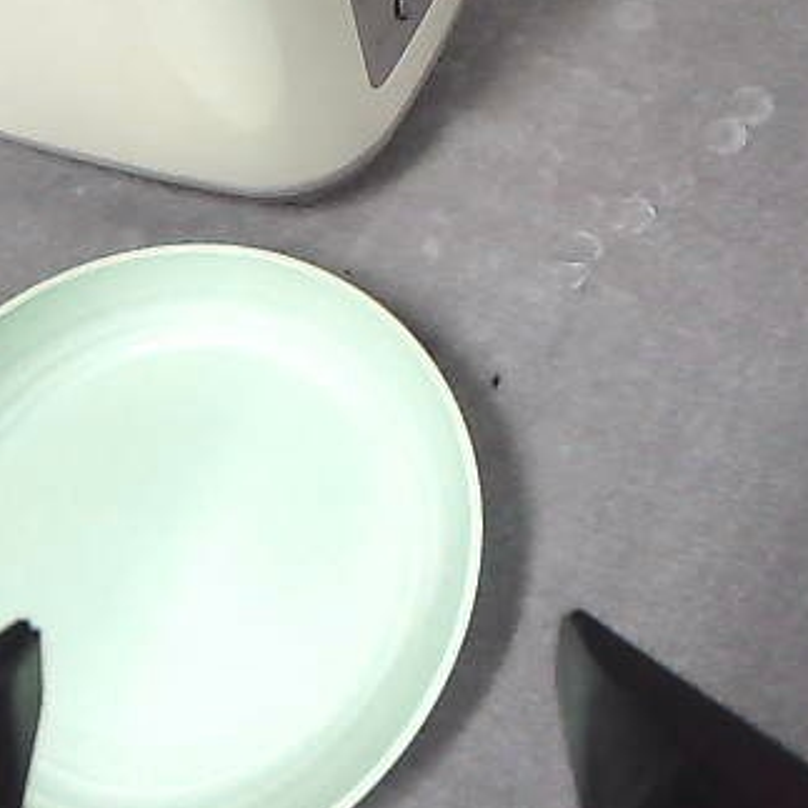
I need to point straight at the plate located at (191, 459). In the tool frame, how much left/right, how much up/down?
left: 1.4 inches, then down: 3.2 inches
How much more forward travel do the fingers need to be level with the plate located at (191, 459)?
8.8 inches
